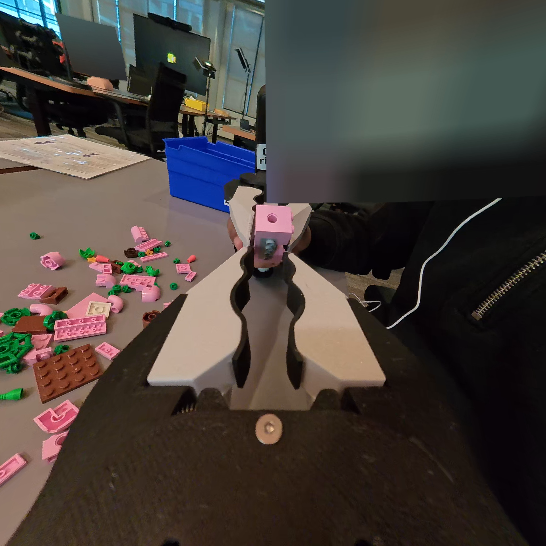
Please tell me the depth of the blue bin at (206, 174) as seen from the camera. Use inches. 17.1 inches.
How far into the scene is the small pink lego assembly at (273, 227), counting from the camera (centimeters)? 12.5 centimeters.
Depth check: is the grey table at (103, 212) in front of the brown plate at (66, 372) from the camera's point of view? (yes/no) No.
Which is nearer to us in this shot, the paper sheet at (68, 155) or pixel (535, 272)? Pixel (535, 272).
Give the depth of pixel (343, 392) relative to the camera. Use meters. 0.063 meters.
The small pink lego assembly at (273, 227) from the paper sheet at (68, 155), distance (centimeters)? 63.1 centimeters.
